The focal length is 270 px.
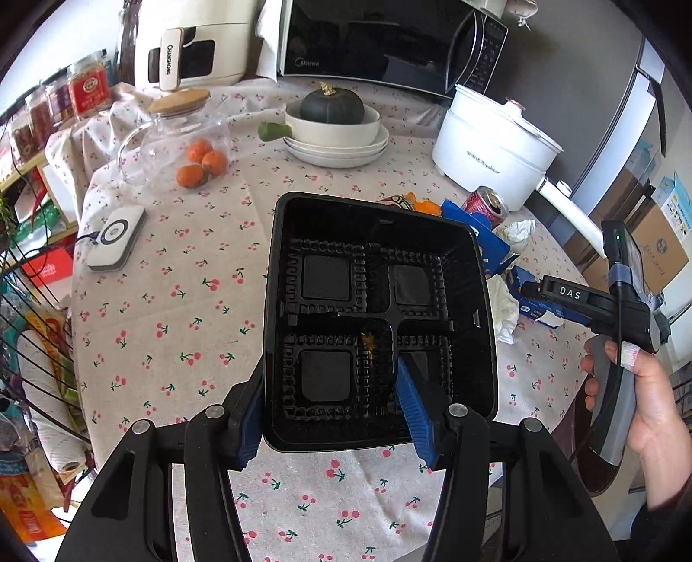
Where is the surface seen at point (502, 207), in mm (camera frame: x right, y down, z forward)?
(192, -98, 256)

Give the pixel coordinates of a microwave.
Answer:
(381, 39)

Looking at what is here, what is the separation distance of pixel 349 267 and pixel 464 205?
207mm

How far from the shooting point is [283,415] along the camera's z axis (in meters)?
0.111

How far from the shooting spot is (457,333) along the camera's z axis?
0.463 ft

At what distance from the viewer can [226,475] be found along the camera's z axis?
2.18 inches

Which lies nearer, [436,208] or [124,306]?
[124,306]

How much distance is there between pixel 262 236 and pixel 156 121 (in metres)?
0.213

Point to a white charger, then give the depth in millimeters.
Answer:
(115, 238), 216 millimeters

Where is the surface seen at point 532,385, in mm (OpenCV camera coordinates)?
(205, 99, 212)

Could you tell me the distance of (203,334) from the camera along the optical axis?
0.656 feet

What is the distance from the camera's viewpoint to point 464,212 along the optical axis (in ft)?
0.777

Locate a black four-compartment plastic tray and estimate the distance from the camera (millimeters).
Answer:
(376, 311), 132 millimeters

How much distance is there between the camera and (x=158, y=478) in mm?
49

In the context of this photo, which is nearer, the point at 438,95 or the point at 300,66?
the point at 300,66

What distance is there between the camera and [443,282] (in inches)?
6.09

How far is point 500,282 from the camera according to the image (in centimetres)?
24.0

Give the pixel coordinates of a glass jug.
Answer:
[172,138]

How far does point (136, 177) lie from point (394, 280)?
0.391m

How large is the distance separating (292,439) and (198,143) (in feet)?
1.305

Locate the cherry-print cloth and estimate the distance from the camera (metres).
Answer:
[172, 324], 0.198 metres

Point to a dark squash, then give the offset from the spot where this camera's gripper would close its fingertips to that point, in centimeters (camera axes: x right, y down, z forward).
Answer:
(331, 108), offset (-0.9, -29.4, 18.0)

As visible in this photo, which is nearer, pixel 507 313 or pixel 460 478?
pixel 460 478
